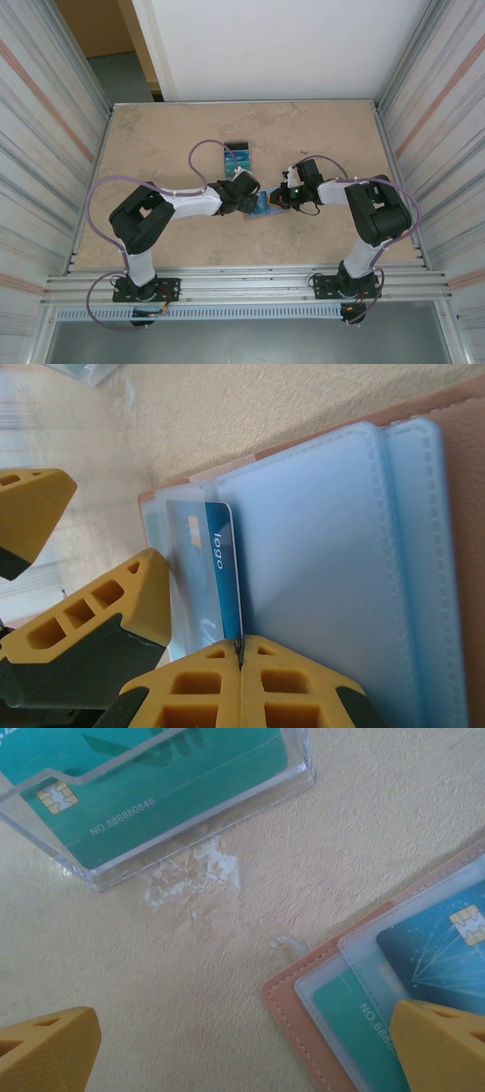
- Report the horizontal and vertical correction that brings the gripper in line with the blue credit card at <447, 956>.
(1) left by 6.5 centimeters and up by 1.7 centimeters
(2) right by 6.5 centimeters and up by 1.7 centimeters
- (2)
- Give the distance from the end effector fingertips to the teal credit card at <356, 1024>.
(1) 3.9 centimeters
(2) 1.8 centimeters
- (1)
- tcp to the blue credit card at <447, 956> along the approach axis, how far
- 0.8 centimeters
